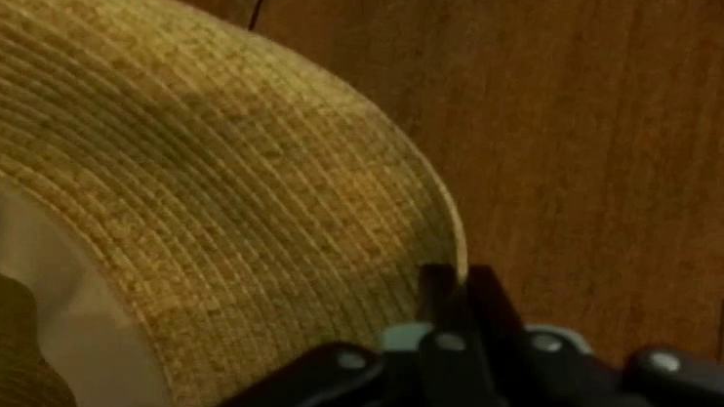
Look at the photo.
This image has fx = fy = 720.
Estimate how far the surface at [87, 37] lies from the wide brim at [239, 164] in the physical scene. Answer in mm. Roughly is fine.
47 mm
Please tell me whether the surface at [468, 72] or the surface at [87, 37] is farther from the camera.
the surface at [468, 72]
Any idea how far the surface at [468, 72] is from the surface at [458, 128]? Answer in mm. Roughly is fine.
30 mm
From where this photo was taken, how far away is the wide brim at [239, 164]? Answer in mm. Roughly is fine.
183 mm
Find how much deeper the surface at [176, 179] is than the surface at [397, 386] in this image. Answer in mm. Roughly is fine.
63 mm
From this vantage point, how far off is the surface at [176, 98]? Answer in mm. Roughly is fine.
176 mm
